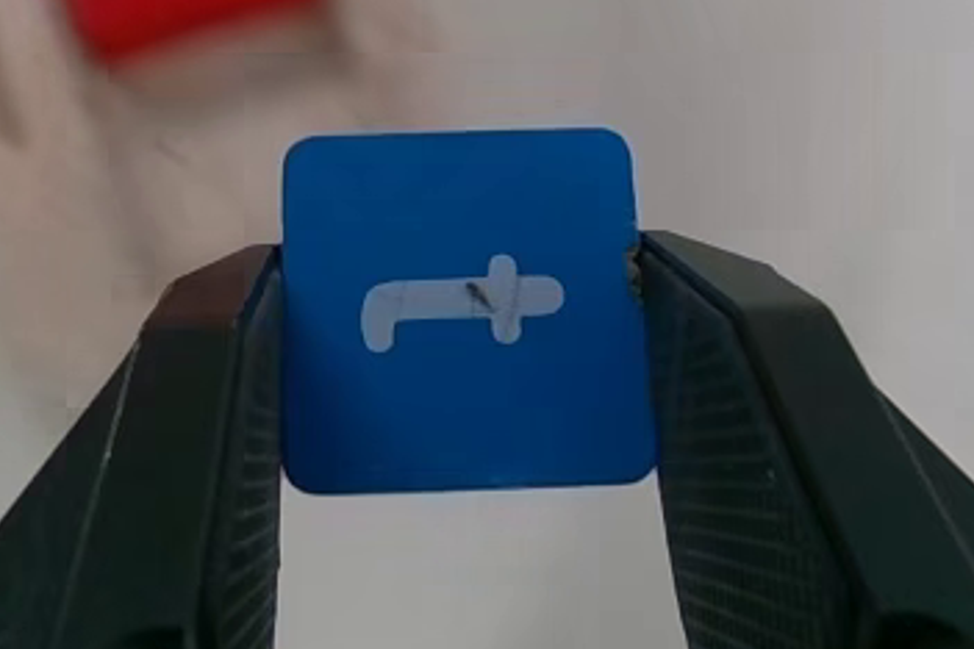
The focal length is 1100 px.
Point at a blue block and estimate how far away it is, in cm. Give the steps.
Position in the image: (462, 350)
Edge pixels: (459, 133), (470, 485)
Apparent span = √((470 - 459)² + (485 - 133)²) = 352 px
Actual span ≈ 3.1 cm
Distance = focal length × actual span / apparent span = 1100 × 3.1 / 352 = 9.7 cm
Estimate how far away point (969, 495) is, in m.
0.064
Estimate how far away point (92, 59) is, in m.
0.139
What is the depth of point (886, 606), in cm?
5.7
